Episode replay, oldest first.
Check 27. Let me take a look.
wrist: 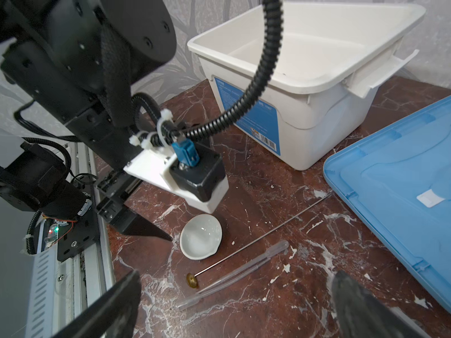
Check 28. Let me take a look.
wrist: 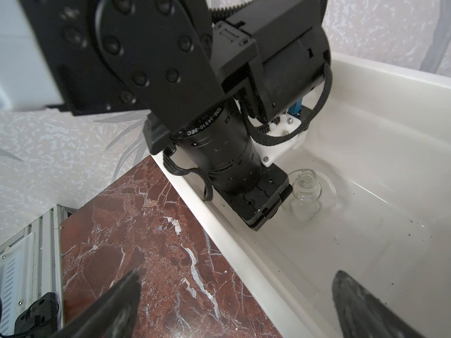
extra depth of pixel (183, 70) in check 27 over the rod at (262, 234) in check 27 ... 40.3 cm
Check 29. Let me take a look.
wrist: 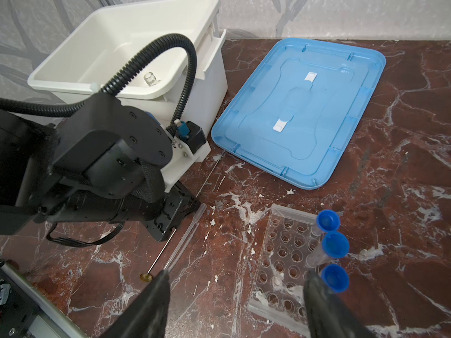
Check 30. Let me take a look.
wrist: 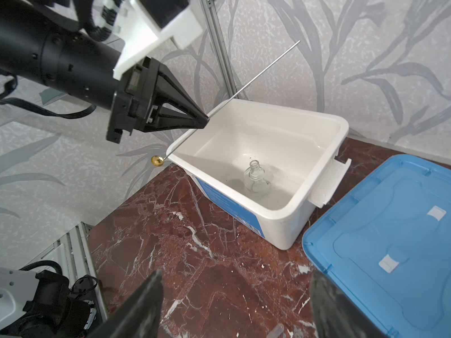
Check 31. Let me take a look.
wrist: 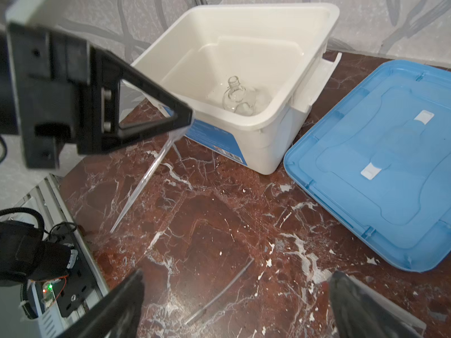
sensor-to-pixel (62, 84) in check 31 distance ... 9.8 cm
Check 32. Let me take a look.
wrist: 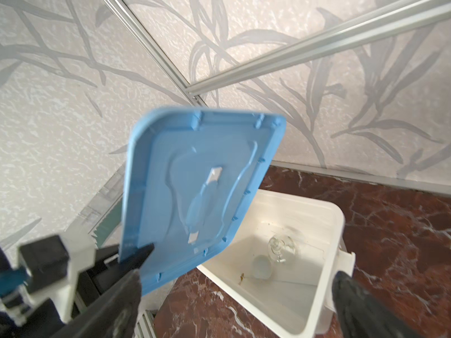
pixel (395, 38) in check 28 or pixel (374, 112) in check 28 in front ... pixel (374, 112) in check 28
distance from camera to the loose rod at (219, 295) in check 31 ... 30.0 cm
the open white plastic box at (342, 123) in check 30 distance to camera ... 33.2 cm
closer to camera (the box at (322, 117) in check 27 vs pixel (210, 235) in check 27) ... the box at (322, 117) in check 27
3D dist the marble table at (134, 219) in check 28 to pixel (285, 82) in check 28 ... 39.8 cm
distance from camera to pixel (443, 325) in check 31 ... 20.9 cm
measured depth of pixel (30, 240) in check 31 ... 33.8 cm
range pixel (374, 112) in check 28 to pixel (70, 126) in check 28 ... 56.7 cm
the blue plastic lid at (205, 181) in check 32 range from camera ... 27.9 cm
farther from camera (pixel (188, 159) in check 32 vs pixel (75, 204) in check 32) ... pixel (75, 204) in check 32
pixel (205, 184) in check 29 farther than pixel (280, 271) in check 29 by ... 10.1 cm
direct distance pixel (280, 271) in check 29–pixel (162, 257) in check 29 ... 19.7 cm
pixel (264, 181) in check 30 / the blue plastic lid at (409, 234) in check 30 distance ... 29.1 cm
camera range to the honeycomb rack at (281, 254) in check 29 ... 28.1 cm
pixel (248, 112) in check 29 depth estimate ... 41.7 cm
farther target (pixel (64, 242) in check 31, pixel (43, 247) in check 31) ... pixel (64, 242) in check 31
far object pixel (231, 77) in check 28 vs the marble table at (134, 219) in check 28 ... the marble table at (134, 219) in check 28
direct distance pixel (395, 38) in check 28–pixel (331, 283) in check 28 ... 41.6 cm
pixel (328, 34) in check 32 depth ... 32.1 cm
